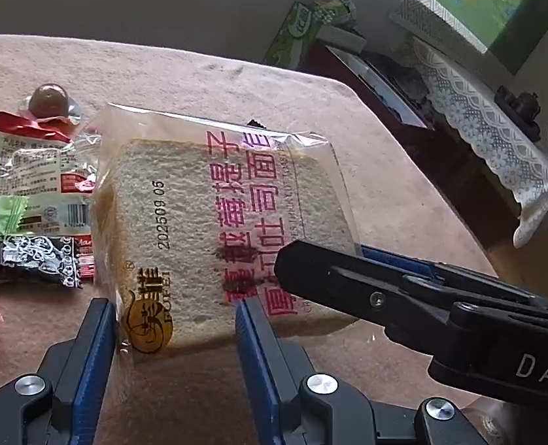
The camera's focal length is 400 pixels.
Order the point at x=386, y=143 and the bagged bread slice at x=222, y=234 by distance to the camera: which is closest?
the bagged bread slice at x=222, y=234

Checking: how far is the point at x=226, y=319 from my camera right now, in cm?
about 12.2 centimetres

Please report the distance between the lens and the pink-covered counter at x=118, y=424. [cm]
about 13.0 centimetres

